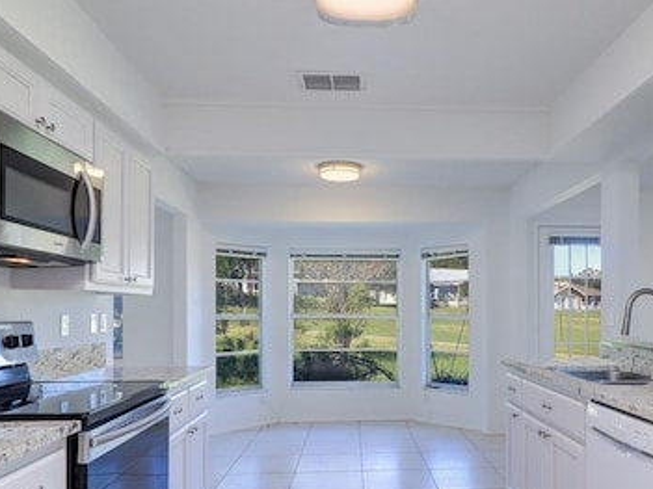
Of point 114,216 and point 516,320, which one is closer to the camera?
point 114,216

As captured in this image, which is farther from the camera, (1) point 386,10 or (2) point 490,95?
(2) point 490,95

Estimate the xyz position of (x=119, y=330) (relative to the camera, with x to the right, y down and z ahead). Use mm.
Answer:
(-1863, 811, 5026)

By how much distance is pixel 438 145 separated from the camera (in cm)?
375

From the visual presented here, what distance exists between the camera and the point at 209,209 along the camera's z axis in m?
5.07

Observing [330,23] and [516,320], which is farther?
[516,320]

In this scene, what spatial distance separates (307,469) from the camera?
3.91 meters

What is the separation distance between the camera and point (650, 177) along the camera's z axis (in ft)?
14.4

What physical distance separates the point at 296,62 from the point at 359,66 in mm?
359

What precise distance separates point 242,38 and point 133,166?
1.01m

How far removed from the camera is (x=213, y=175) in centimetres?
463

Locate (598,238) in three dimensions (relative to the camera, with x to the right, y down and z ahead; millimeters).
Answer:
(2659, -55, 4868)

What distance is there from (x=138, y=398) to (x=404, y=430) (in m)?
3.56

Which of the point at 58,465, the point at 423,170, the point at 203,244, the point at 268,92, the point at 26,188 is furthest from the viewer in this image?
the point at 203,244

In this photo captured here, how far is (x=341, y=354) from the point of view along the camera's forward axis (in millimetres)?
5779

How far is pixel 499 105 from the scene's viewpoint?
3611 mm

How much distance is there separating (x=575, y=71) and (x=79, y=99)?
2.70 meters

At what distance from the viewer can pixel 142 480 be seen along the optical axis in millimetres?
2080

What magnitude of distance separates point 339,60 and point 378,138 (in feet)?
2.54

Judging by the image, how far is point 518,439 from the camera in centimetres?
275

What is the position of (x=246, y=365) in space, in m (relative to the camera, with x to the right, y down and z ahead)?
(-0.82, 1.29, 5.56)

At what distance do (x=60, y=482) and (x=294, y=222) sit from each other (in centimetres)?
360

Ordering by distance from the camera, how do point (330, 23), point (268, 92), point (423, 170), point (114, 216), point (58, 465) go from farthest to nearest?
point (423, 170) → point (268, 92) → point (114, 216) → point (330, 23) → point (58, 465)
